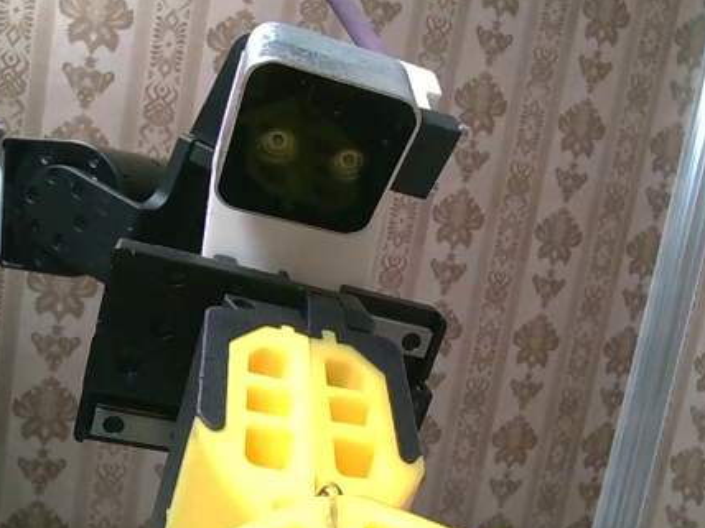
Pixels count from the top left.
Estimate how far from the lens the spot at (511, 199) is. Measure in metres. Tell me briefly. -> The depth is 0.786 metres.
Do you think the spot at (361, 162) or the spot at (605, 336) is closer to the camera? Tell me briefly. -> The spot at (361, 162) sits closer.
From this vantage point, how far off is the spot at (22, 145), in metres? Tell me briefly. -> About 0.266 metres from the camera.
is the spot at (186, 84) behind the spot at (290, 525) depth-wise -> Yes
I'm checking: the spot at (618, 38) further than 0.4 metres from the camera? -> Yes
